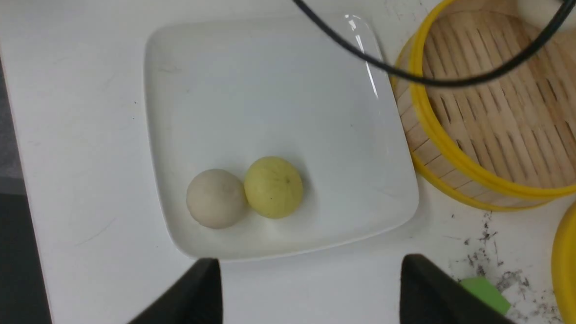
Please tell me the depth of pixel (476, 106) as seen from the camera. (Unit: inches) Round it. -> 18 in from the camera.
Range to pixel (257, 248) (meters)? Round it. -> 0.40 m from the camera.
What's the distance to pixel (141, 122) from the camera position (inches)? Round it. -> Maybe 17 in.
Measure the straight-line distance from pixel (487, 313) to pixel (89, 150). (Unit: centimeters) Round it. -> Approximately 39 cm.
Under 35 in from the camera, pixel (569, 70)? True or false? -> True.
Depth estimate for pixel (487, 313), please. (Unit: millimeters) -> The depth is 84 mm.
